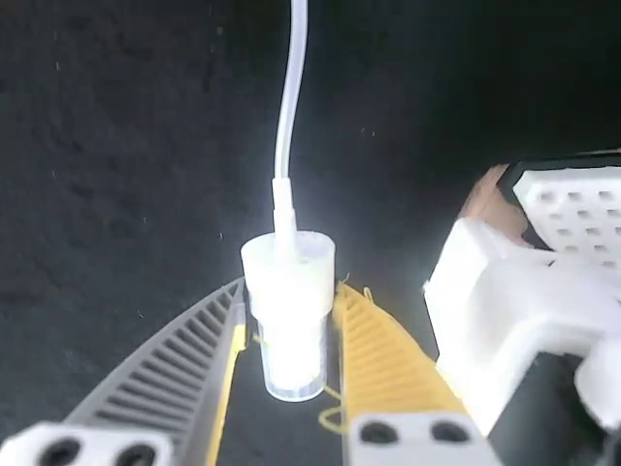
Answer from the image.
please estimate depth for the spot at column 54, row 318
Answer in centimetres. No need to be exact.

~26 cm.

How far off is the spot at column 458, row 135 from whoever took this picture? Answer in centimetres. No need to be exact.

~19 cm.

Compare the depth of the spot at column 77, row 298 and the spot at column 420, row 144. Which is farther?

The spot at column 77, row 298.

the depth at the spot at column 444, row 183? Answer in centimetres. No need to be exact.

~20 cm.

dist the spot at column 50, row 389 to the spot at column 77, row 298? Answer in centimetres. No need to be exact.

~8 cm.

